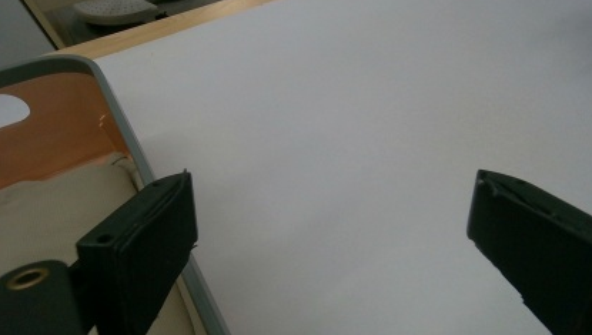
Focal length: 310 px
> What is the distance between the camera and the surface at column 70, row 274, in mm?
It's about 59 mm away.
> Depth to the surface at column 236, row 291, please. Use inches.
Roughly 8 in.
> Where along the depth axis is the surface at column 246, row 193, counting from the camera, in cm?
The surface at column 246, row 193 sits about 24 cm away.
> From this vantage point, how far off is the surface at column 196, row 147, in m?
Depth: 0.27 m.
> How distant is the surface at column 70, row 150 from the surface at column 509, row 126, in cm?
It comes to 38 cm.
